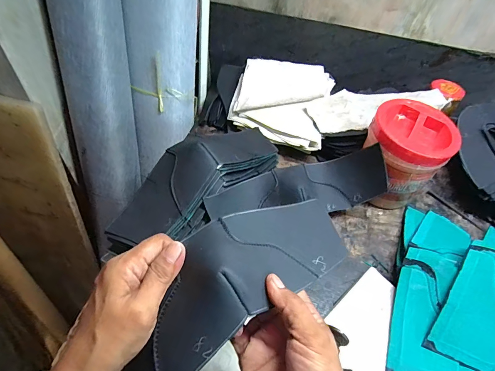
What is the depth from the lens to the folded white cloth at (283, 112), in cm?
62.8
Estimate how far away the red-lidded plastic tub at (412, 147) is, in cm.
50.6
